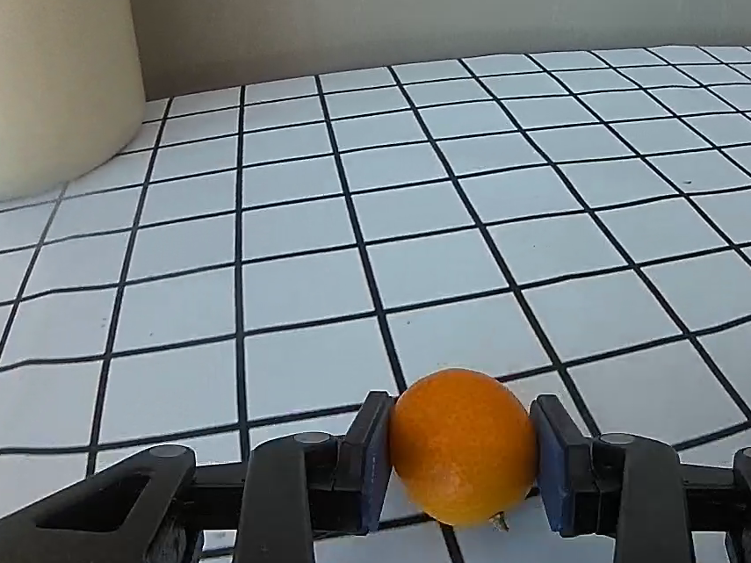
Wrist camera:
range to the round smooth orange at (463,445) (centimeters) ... 12.6
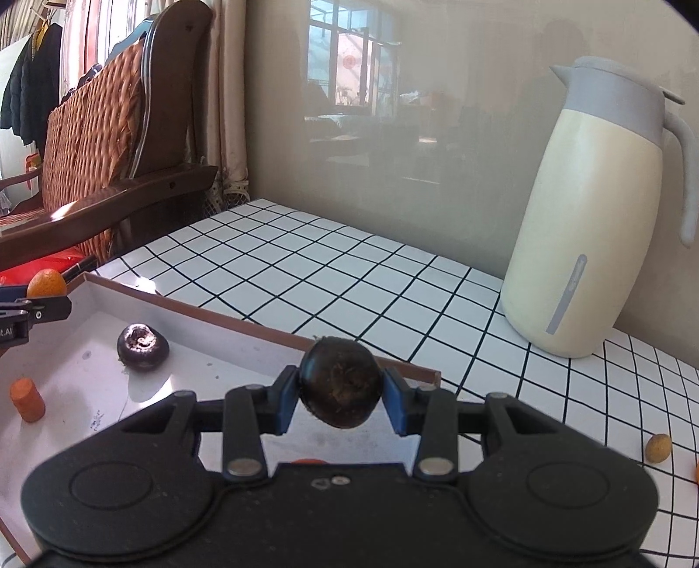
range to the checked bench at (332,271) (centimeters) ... 35.9
